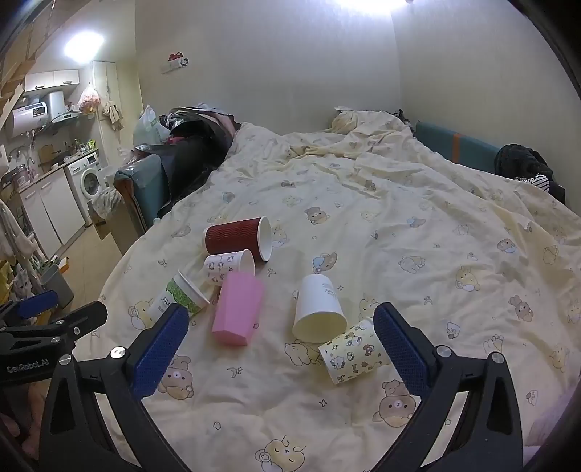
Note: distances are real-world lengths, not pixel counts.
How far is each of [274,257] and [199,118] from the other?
106.3 centimetres

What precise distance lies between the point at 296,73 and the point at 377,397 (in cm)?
178.0

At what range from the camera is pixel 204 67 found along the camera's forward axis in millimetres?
1207

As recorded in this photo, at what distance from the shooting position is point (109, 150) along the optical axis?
2.172m

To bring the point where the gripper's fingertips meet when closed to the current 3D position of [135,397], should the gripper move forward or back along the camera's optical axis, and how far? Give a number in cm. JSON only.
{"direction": "back", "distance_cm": 7.8}

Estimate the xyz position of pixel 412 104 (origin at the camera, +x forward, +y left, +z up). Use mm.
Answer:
(1231, -991, 1036)

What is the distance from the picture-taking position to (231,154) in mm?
1092

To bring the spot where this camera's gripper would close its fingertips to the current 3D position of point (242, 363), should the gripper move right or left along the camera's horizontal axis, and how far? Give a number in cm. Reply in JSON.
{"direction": "left", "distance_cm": 5.3}

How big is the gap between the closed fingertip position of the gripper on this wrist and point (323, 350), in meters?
0.144

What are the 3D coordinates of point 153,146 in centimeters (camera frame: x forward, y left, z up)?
(71.8, 50.4, 37.7)

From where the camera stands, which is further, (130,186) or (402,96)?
(402,96)

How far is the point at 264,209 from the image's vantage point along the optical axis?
59.5 cm

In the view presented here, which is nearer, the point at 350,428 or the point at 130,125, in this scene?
the point at 350,428

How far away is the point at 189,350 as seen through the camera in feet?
0.920

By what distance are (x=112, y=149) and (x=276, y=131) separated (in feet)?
7.951

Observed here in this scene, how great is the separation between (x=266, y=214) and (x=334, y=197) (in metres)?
0.206

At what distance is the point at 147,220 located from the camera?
57.5 cm

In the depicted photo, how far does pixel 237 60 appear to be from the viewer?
1206 mm

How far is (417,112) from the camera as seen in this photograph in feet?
3.969

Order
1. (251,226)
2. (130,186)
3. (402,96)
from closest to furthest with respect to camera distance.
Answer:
1. (251,226)
2. (130,186)
3. (402,96)

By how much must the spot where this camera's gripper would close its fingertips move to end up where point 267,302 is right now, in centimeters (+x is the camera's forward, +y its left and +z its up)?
(22.3, 2.3, -6.2)

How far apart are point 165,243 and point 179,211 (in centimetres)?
15.4

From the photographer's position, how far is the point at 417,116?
1.222 m

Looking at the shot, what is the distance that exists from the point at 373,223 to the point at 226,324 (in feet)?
1.249

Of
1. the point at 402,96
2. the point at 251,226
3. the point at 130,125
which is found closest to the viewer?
the point at 251,226

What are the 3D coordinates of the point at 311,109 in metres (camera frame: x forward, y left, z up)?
(1.429, -0.221, 0.970)

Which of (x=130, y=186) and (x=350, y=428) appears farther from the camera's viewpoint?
(x=130, y=186)
